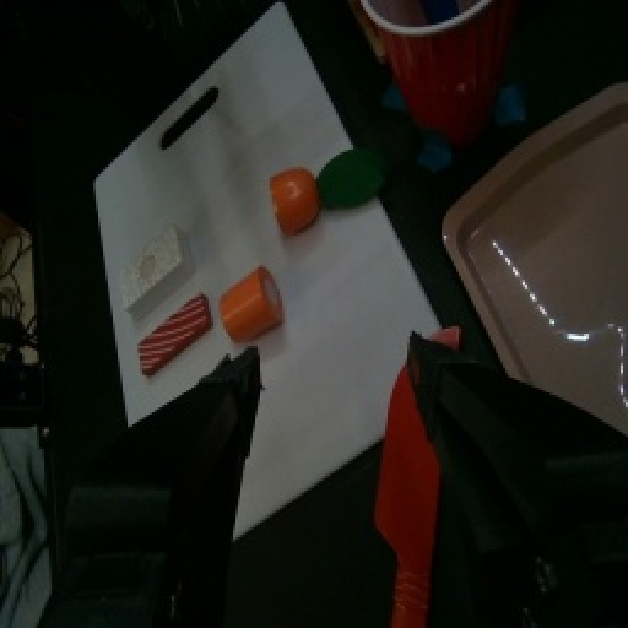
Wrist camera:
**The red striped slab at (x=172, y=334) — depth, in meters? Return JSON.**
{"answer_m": 0.356}

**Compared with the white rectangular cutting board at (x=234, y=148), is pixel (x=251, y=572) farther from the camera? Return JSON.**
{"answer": false}

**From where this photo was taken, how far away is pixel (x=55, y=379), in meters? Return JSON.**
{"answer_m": 0.418}

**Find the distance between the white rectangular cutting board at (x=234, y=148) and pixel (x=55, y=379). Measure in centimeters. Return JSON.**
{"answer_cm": 27.2}

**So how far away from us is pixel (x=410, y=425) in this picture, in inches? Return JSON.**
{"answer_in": 10.4}

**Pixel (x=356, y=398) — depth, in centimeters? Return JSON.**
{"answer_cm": 28.7}

